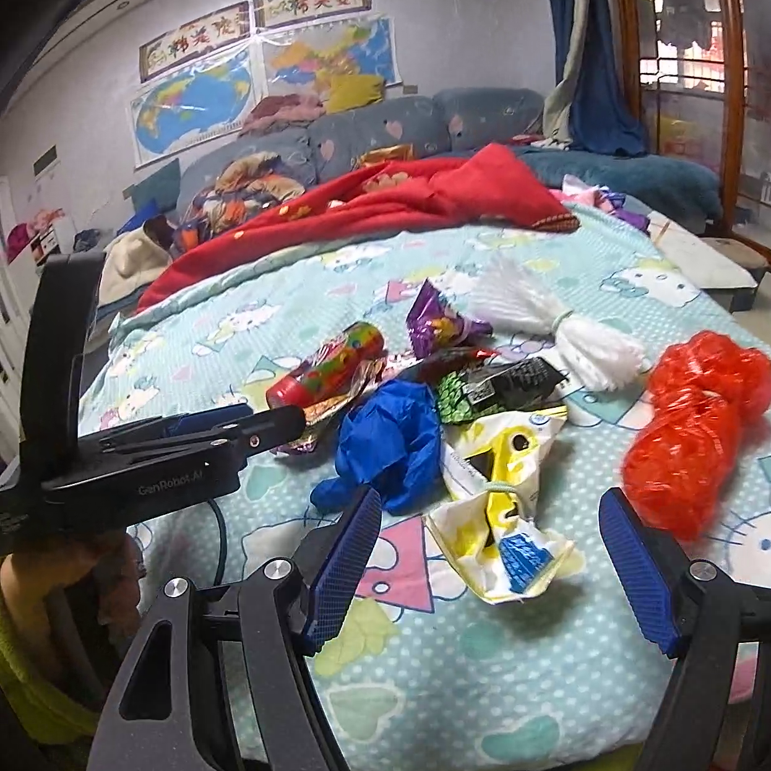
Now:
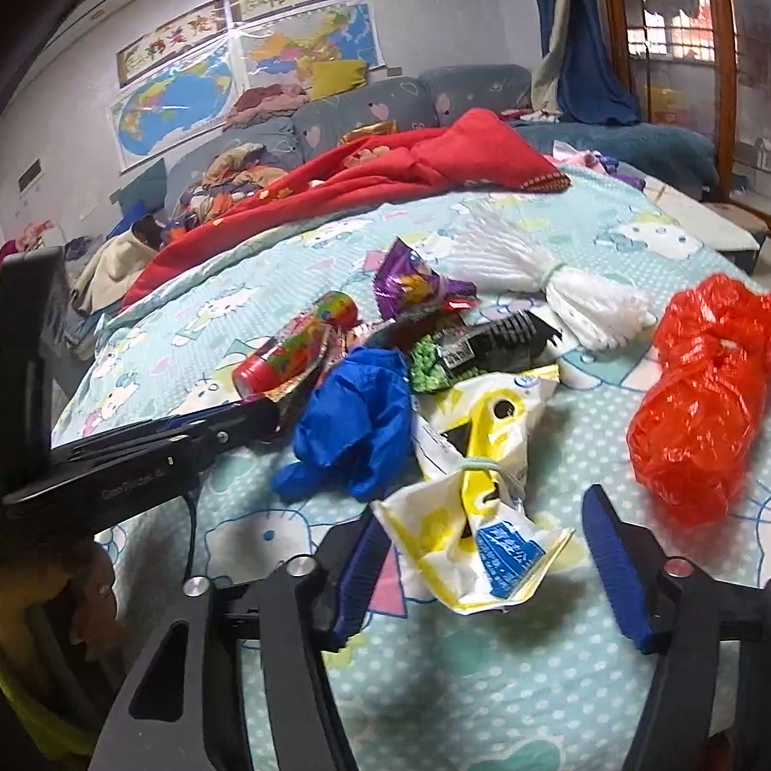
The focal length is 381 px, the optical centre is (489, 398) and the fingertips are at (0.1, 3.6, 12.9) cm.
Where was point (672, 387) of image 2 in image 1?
[659, 430]
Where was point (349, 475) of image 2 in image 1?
[384, 491]
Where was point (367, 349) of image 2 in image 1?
[400, 382]
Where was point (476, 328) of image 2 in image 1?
[496, 369]
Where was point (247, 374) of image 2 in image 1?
[282, 393]
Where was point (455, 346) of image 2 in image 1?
[479, 385]
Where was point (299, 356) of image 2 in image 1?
[332, 380]
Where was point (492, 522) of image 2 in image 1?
[512, 533]
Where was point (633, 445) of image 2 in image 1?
[625, 476]
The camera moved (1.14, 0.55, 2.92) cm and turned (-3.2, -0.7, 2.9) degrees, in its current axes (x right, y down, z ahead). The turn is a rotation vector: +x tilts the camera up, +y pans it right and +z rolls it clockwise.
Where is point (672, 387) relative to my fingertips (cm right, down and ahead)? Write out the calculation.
Same point in image 1: (659, 430)
Lens distortion: too large to triangulate
Depth ≈ 12.7 cm
Right of the camera ≈ 6.6 cm
Down from the camera ≈ -0.4 cm
From the fingertips = (right, down, depth) − fingertips = (6.6, -0.4, 12.7) − (0.1, 3.6, 12.9) = (6.5, -4.0, -0.2) cm
Is that point where the fingertips would close? no
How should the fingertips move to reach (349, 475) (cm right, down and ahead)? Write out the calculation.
Same point in image 1: (384, 491)
Lens distortion: small
With the camera's turn undone = (384, 491) rotated by (3.2, 0.7, -2.9) degrees = (394, 473)
Disparity in x = 394 − 349 = 45 px
Pixels from centre = 394 − 489 = -95 px
Depth = (focal length × move right − pixels from centre × move ahead) / disparity = (381 × 1.14 − (-95) × 2.92) / 45 = (434.34 − (-277.4)) / 45 = 711.74 / 45 = 15.8 cm
Right of the camera ≈ -6.2 cm
Down from the camera ≈ 3.4 cm
From the fingertips = (right, down, depth) − fingertips = (-6.2, 3.4, 15.8) − (0.1, 3.6, 12.9) = (-6.3, -0.2, 2.9) cm
Is that point where the fingertips would close? no
